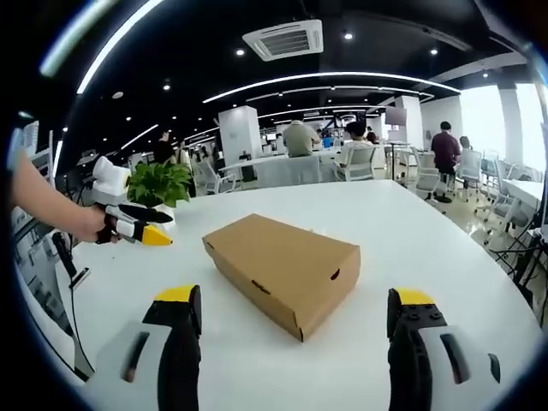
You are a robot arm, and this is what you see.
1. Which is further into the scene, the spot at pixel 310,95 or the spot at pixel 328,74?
spot at pixel 310,95
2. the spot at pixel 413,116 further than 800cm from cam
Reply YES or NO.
NO
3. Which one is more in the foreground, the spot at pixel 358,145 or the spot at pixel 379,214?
spot at pixel 379,214
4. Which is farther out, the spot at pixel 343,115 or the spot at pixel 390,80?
spot at pixel 390,80
